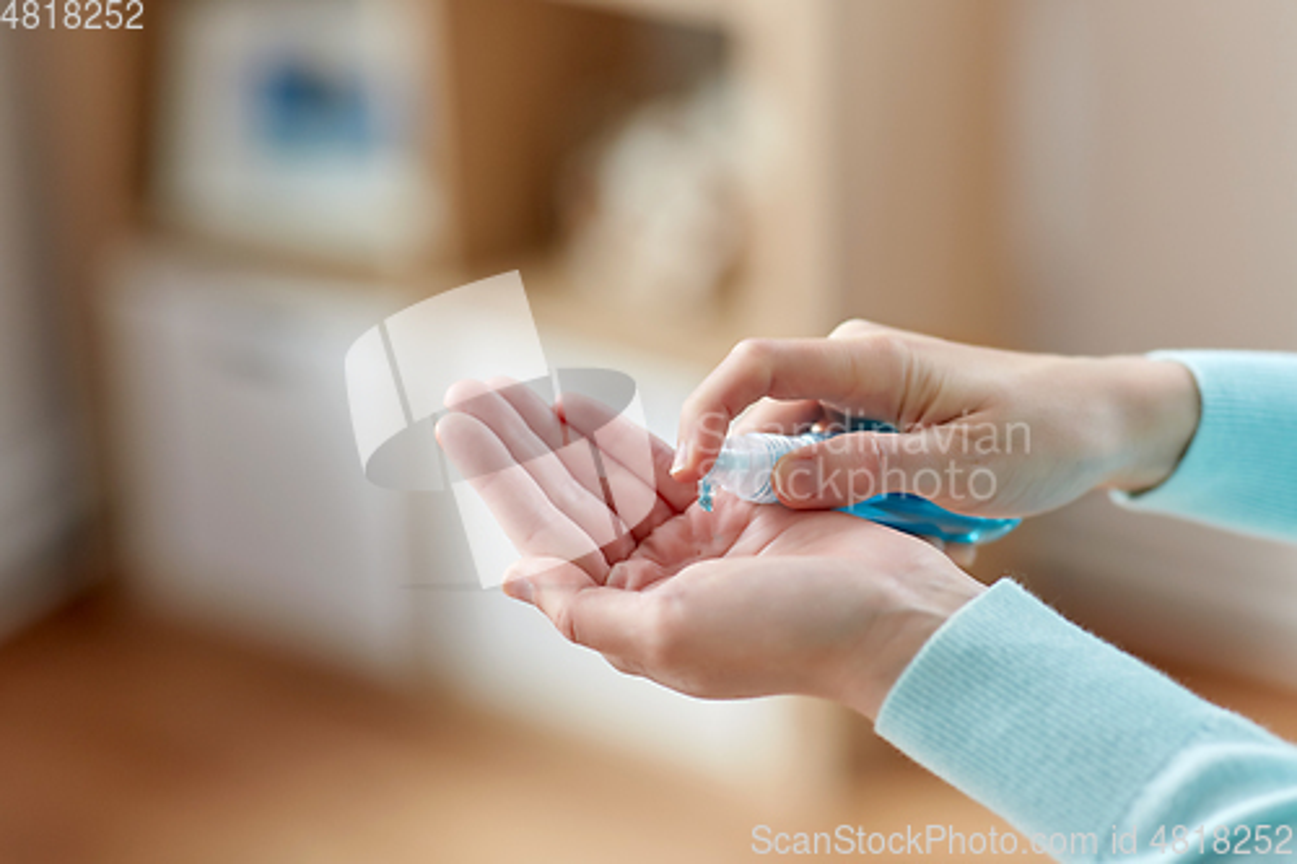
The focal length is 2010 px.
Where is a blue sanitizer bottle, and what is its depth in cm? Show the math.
Pixel: (880, 509)
Edges: (717, 457), (1007, 533)
Apparent size = √((1007 - 717)² + (533 - 457)²) = 300 px
Real size ≈ 9.5 cm
Distance from the camera = focal length · real size / apparent size = 2010 · 9.5 / 300 = 63.6 cm
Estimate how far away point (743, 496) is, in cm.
64.7
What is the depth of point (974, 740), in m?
0.546
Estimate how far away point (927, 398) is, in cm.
65.3
